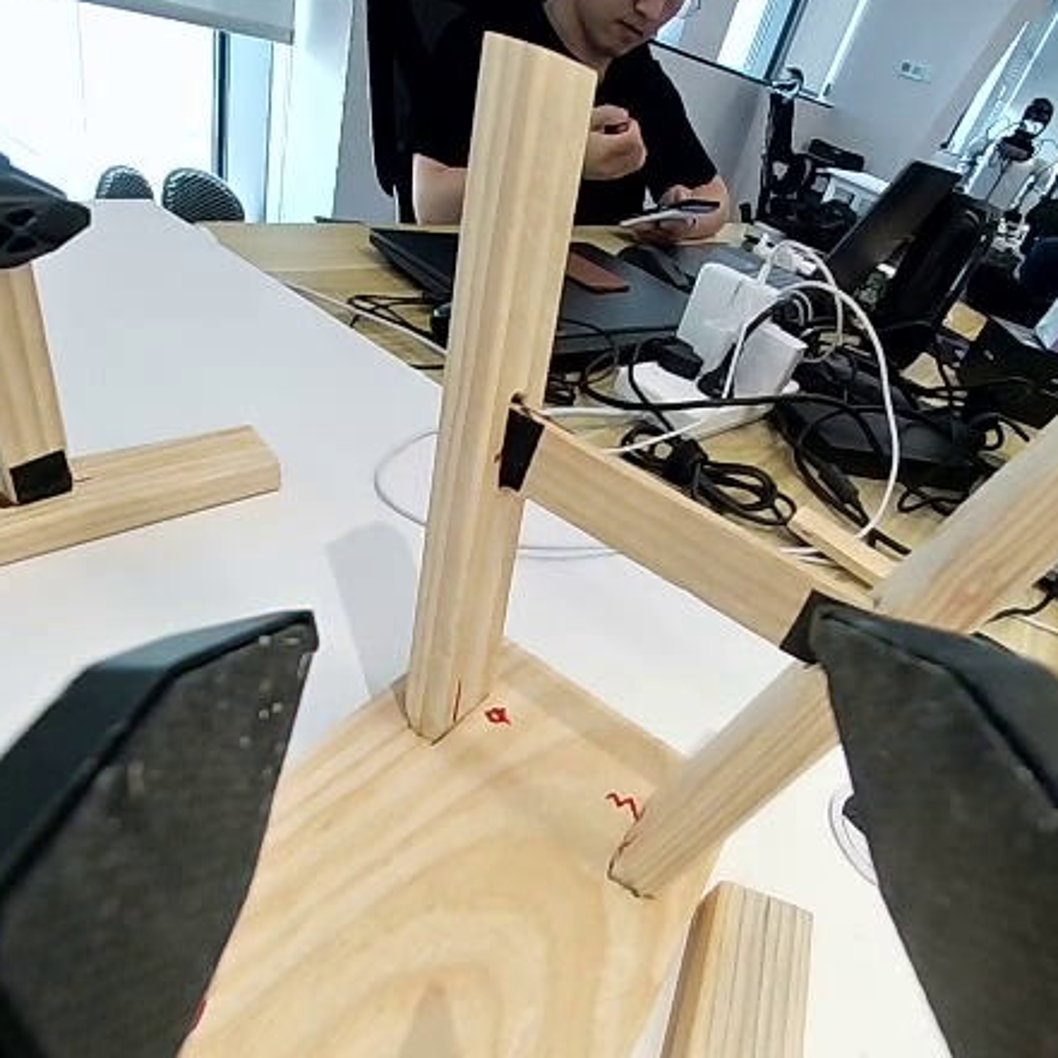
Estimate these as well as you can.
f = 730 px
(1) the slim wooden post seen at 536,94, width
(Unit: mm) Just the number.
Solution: 30
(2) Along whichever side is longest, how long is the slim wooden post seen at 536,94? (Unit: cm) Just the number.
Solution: 20.4
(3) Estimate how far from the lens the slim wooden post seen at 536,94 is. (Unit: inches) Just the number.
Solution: 7.1
